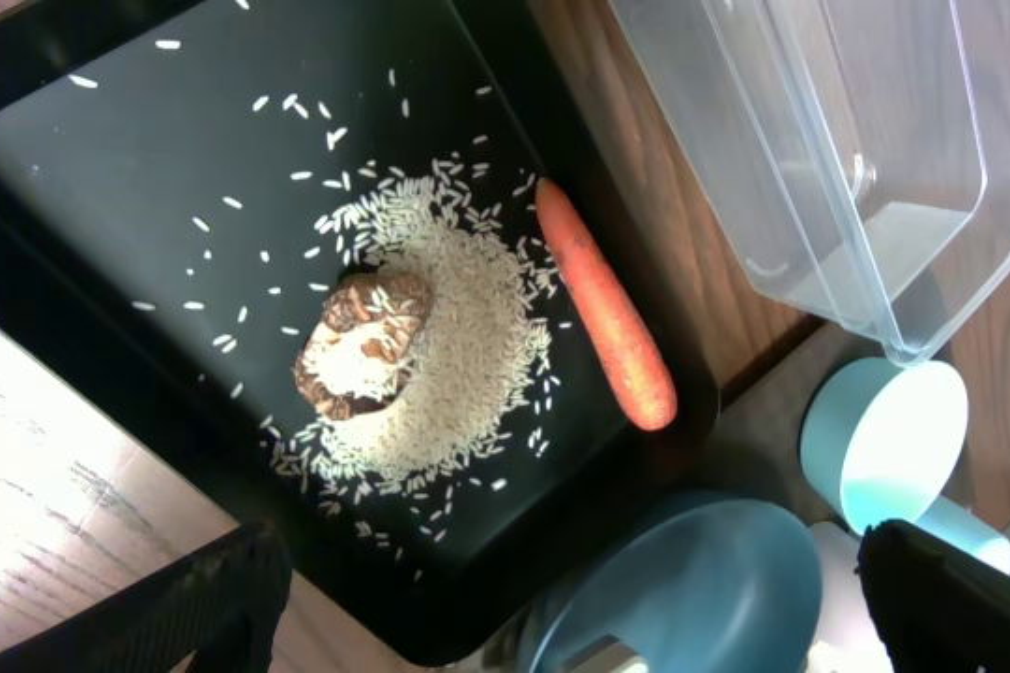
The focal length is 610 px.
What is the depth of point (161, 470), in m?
0.232
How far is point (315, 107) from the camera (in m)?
0.221
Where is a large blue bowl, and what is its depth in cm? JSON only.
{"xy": [706, 589], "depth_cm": 38.8}
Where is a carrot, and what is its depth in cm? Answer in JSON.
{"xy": [625, 348], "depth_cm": 28.7}
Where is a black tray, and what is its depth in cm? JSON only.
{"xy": [115, 159], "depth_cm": 19.8}
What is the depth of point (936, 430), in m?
0.408
